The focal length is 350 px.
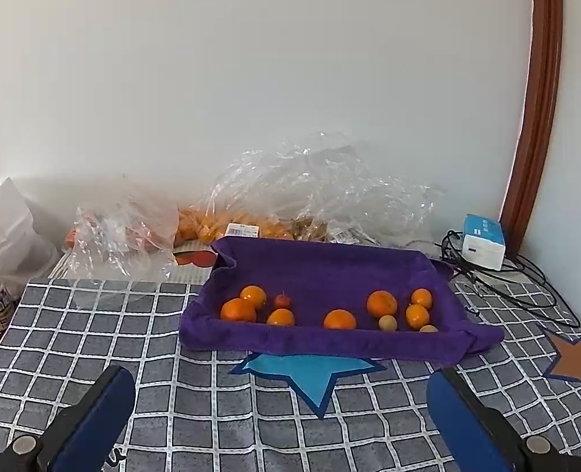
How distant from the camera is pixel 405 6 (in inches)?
21.83

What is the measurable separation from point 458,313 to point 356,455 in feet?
0.826

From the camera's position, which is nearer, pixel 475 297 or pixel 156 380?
pixel 156 380

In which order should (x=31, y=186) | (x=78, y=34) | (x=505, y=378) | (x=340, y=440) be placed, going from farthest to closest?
(x=31, y=186)
(x=78, y=34)
(x=505, y=378)
(x=340, y=440)

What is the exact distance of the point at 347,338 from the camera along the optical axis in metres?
0.384

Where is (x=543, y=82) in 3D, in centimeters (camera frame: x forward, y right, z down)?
(59.4, 57.2, -36.4)

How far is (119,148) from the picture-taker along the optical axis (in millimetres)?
611

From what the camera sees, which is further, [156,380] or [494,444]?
[156,380]

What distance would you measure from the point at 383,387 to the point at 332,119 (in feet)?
1.587

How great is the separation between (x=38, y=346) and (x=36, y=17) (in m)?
0.618

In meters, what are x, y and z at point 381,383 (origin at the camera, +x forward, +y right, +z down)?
(0.359, 0.103, 0.163)

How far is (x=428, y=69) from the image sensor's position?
61.5 cm

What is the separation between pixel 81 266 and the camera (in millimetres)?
450

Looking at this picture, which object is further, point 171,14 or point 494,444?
point 171,14

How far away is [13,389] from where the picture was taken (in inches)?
10.58

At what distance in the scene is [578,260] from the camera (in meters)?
0.551

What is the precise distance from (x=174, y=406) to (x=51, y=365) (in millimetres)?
165

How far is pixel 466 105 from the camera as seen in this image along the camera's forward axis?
653 mm

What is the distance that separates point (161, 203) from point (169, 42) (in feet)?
0.982

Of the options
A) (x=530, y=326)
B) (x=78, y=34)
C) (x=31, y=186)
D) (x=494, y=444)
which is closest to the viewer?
(x=494, y=444)

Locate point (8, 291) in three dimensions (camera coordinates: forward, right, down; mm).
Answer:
(489, -515, 87)

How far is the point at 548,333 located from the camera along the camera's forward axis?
435 mm

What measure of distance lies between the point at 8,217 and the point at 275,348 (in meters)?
0.538
